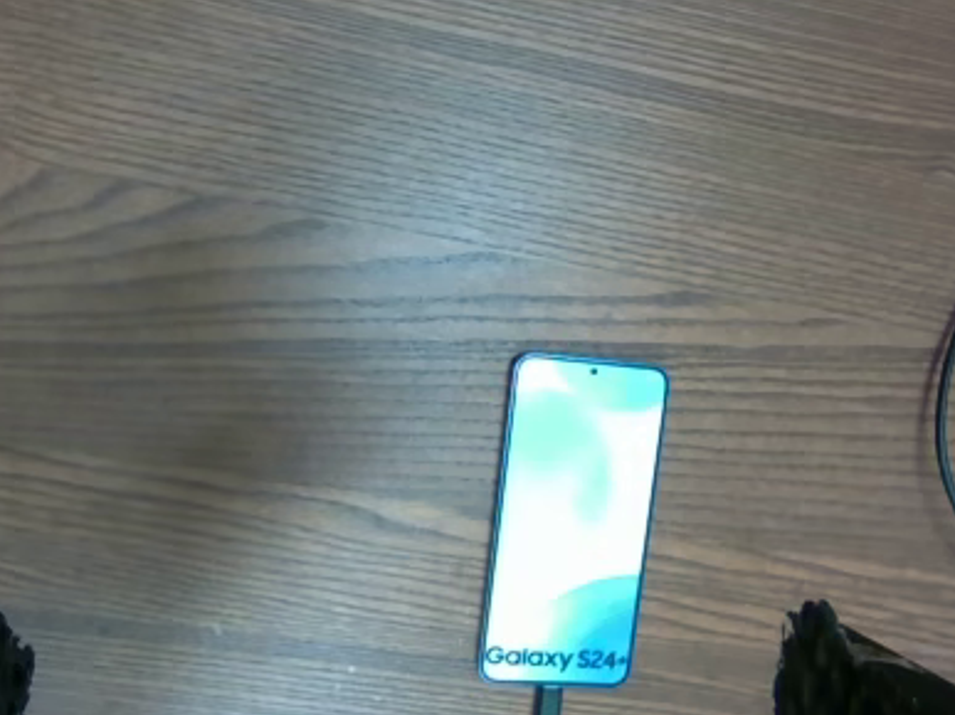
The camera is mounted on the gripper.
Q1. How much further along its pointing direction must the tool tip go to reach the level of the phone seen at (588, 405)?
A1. Roughly 25.8cm ahead of the tips.

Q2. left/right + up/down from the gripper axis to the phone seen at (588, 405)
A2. Go 8.2cm right and 10.5cm down.

